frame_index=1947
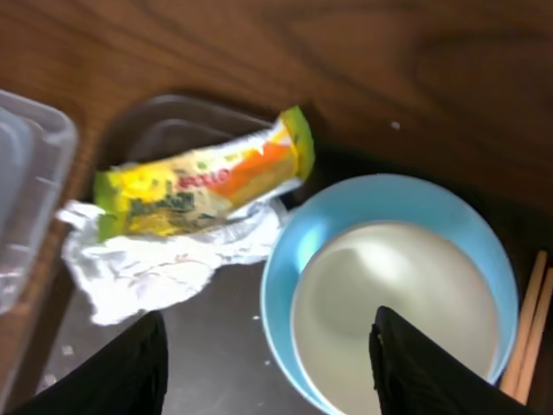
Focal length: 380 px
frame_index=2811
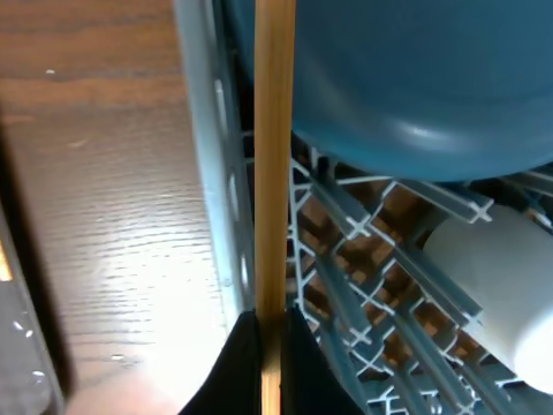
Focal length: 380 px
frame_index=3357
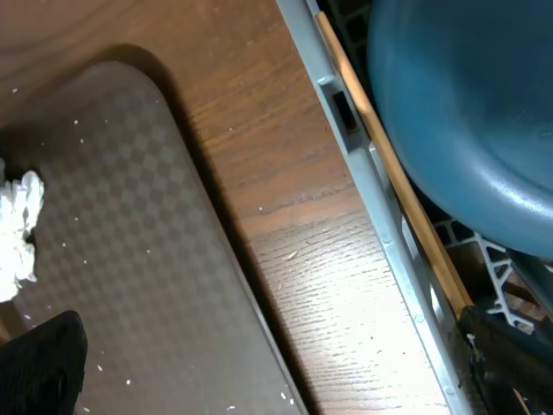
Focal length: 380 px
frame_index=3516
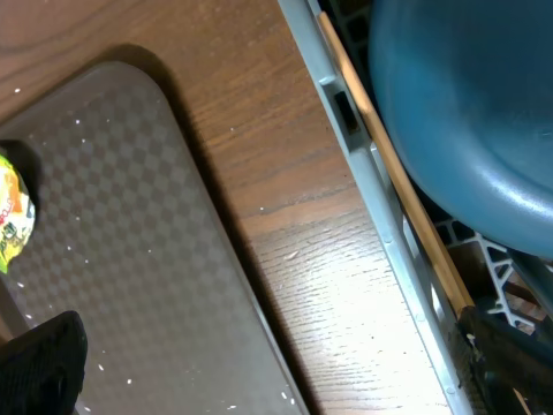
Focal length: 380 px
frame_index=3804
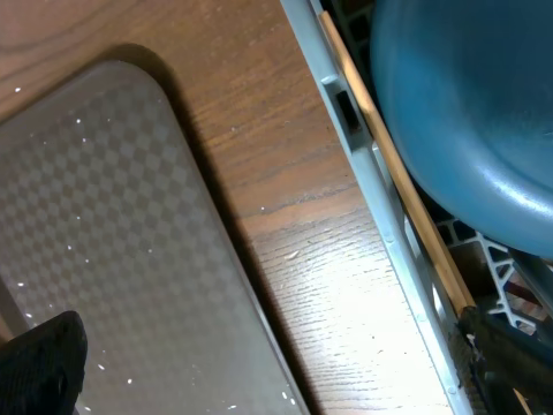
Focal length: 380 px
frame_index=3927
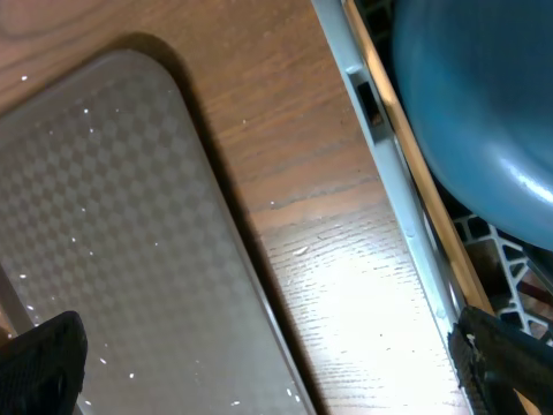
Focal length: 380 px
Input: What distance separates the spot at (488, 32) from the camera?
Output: About 13.4 centimetres
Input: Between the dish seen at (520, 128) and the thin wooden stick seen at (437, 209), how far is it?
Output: About 5.2 centimetres
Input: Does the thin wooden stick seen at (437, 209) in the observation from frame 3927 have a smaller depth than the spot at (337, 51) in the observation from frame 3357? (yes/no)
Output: No
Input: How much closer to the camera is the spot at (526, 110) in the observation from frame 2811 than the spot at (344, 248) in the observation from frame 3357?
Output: 14.0 centimetres
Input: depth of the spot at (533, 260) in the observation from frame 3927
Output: About 21.0 centimetres
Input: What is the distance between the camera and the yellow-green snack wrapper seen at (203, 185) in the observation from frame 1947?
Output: About 22.2 centimetres
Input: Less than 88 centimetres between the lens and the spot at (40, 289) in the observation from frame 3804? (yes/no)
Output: Yes
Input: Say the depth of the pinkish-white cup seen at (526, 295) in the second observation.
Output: About 18.1 centimetres
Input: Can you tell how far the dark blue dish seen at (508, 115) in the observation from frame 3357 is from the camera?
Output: About 13.7 centimetres
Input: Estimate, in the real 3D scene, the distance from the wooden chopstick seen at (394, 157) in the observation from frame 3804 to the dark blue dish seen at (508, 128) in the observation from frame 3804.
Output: About 4.6 centimetres
